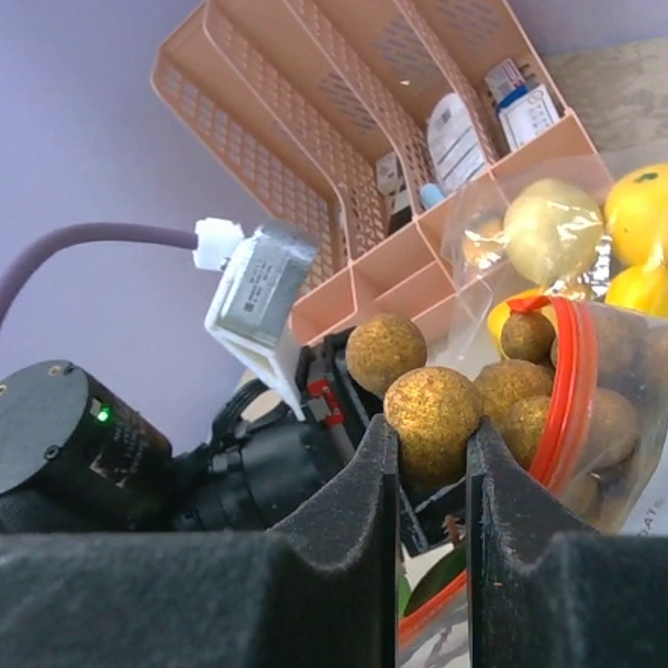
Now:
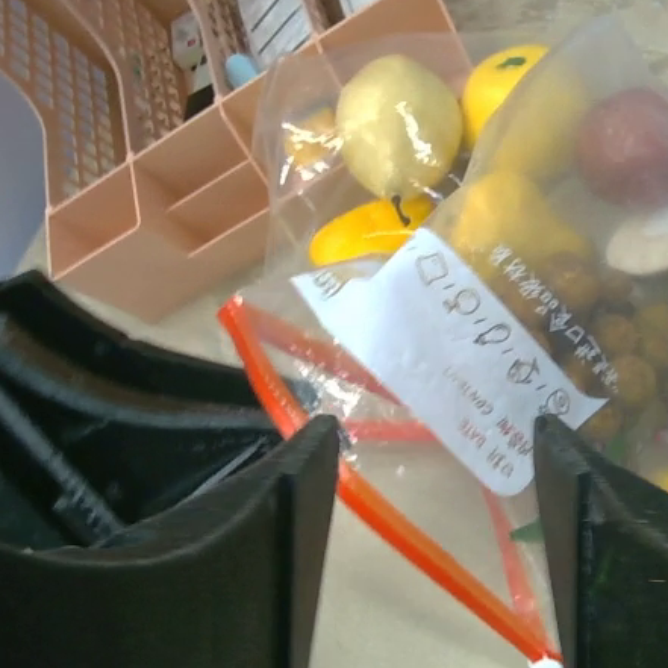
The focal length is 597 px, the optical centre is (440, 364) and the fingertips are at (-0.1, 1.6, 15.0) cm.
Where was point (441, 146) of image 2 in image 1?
[586, 243]
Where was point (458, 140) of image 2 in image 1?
[600, 238]
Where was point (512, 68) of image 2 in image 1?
[647, 181]
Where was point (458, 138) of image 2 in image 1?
[600, 237]
